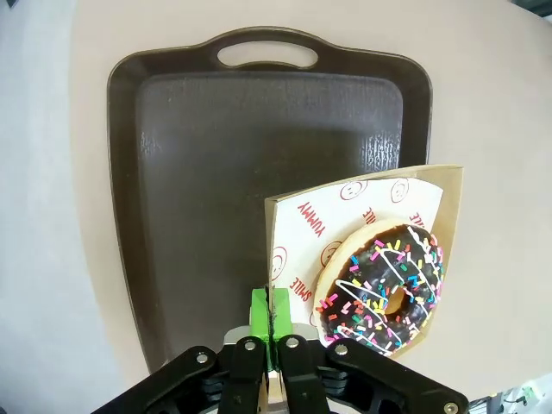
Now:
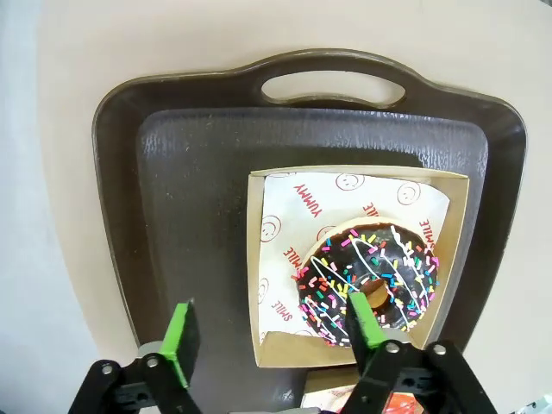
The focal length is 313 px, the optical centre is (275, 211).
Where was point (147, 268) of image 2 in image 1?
[133, 192]
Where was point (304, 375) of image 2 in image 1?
hidden
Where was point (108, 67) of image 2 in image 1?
[118, 47]
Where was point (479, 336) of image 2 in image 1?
hidden
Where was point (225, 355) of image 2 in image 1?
[191, 277]
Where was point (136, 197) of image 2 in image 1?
[131, 135]
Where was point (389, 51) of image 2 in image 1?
[312, 29]
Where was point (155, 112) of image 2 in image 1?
[148, 76]
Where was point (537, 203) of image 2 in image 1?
[465, 151]
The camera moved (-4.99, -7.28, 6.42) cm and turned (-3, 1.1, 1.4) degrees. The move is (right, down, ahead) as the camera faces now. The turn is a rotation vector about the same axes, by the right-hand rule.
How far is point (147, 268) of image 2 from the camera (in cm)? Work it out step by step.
In image 1: (133, 192)
Lens distortion: too large to triangulate
Depth by eye ≈ 22.0 cm
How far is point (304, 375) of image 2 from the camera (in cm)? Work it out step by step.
In image 1: hidden, so can't triangulate
Depth by eye ≈ 26.5 cm
